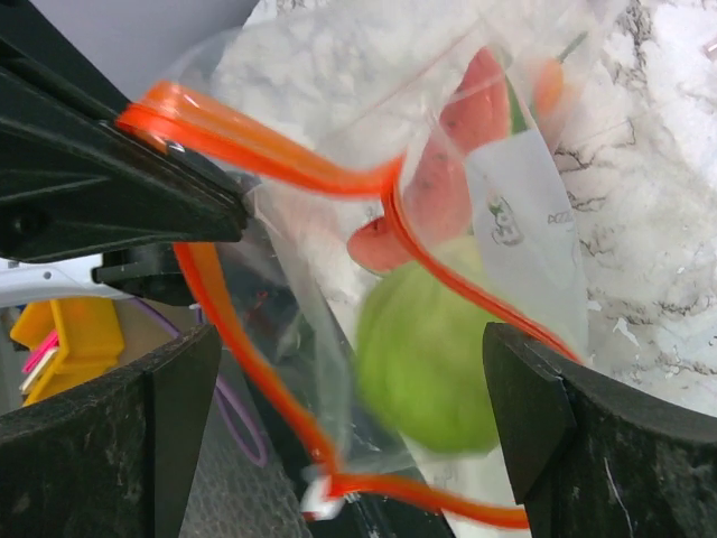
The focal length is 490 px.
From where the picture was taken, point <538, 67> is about 0.320 meters away.
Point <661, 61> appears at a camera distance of 0.275 meters.
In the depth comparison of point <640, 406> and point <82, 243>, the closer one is point <640, 406>.
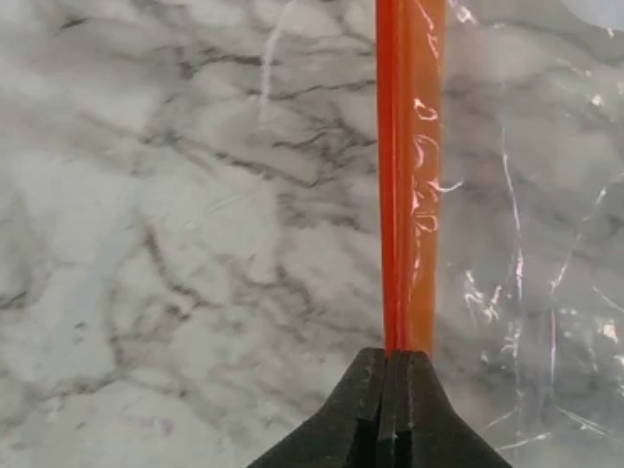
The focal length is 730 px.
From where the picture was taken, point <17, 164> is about 0.224 meters away.
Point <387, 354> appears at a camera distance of 0.137 meters.
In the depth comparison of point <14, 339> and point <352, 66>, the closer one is point <352, 66>.
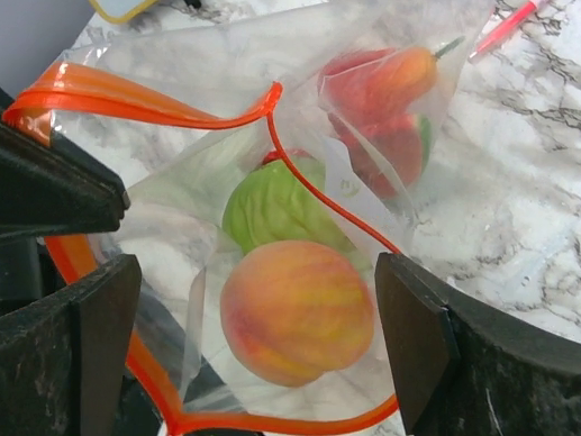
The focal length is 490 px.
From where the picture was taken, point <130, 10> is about 0.473 meters away.
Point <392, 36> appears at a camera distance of 0.373 meters.
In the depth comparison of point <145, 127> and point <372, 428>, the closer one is point <372, 428>.
